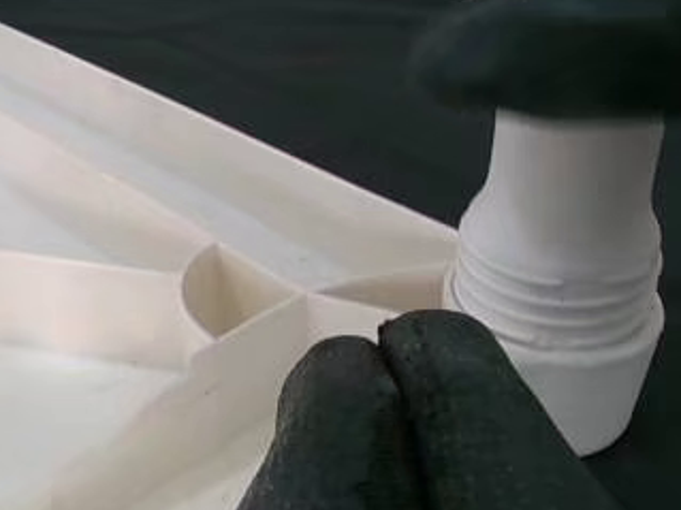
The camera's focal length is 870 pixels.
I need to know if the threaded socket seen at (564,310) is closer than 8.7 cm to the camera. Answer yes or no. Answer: no
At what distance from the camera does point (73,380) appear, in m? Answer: about 0.230 m
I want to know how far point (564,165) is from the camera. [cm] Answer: about 19.1 cm
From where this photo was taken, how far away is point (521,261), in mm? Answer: about 206 mm
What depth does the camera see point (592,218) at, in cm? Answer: about 19.7 cm
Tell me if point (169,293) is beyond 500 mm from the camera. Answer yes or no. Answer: no
